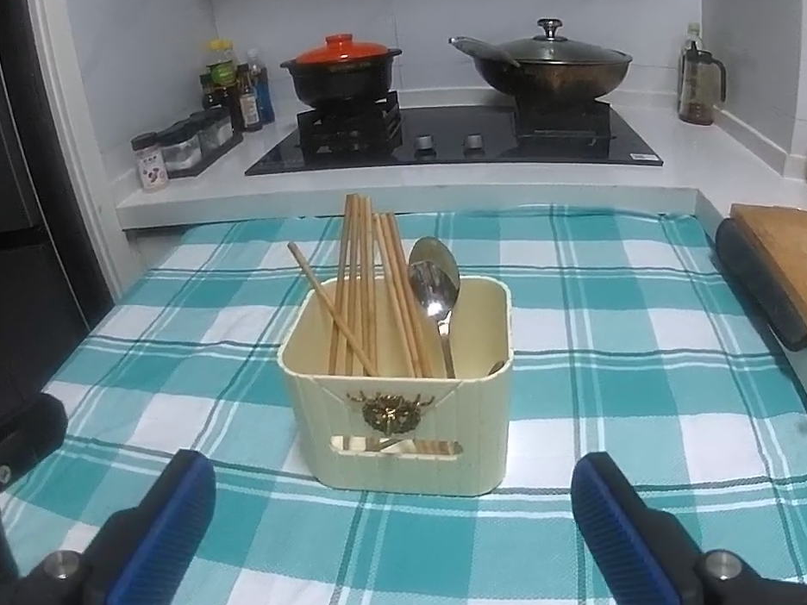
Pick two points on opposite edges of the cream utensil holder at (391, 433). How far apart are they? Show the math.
True size ~ 14.8 cm
Opposite edges: (289, 394), (509, 384)
Apparent size = sqrt((509 - 289)**2 + (394 - 384)**2) = 220 px
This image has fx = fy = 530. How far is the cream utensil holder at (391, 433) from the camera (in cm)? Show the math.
Distance = focal length * true size / apparent size = 530 * 14.8 / 220 = 35.7 cm
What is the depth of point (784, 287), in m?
0.450
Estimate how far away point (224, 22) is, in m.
1.212
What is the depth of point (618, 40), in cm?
108.4
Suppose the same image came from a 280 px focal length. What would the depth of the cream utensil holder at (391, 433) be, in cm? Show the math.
Distance = focal length * true size / apparent size = 280 * 14.8 / 220 = 18.8 cm
